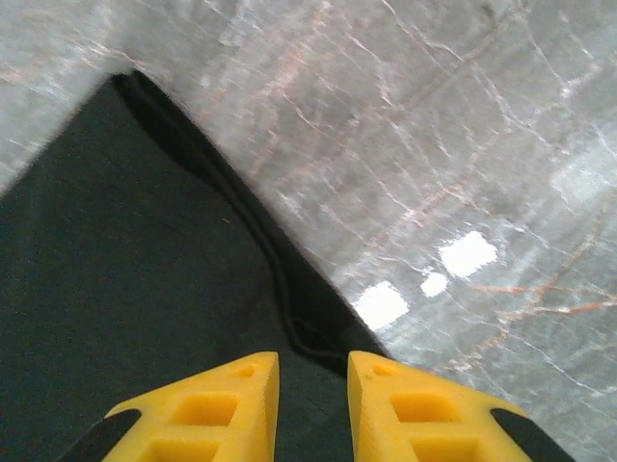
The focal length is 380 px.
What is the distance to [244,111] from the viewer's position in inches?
5.21

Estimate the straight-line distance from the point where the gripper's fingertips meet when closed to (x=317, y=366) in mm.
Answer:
67

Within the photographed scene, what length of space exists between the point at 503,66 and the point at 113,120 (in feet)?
0.451

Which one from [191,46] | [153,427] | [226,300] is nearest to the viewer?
[153,427]

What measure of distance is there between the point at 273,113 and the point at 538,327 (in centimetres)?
13.6

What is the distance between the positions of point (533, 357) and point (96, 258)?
18.2cm

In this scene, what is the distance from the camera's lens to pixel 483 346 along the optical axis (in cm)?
15.6

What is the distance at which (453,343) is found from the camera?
156mm

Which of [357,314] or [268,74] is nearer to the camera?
[268,74]

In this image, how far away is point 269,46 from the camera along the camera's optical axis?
127mm

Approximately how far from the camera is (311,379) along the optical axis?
0.517 feet

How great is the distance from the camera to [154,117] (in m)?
0.133

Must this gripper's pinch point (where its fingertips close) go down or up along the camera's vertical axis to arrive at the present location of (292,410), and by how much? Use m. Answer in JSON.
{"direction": "down", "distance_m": 0.043}

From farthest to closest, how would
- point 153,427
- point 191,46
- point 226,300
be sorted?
point 226,300 > point 191,46 > point 153,427

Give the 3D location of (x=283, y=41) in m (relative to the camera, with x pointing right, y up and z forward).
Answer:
(-0.010, 0.063, 0.126)

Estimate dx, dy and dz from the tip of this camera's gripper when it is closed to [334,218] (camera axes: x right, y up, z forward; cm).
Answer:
(0.8, 3.9, 4.9)

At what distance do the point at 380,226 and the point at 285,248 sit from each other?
0.121ft

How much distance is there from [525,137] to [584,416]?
0.127 m

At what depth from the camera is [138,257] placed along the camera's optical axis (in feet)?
0.479

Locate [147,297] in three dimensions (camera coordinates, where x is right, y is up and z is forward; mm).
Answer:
(-66, -28, 150)

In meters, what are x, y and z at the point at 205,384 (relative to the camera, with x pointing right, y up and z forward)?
(-0.021, -0.030, 0.073)

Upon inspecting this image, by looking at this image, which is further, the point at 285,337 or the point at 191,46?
the point at 285,337

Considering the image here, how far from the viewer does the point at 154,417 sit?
62 millimetres

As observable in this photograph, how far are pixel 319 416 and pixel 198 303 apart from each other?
7.1cm

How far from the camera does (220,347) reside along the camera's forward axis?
0.507 feet

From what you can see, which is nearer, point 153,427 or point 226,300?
point 153,427

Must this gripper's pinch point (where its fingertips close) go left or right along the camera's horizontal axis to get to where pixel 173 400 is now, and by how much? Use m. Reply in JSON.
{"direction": "left", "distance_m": 0.025}
